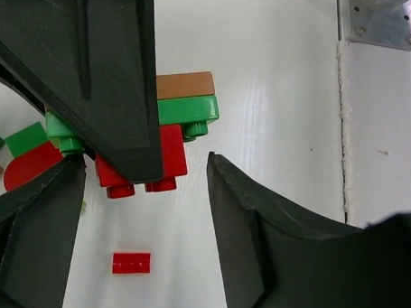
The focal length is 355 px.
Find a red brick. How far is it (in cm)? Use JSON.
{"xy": [131, 263], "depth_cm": 28.9}
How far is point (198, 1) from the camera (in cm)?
38.2
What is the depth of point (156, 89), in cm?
13.3
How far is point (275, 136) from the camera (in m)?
0.347
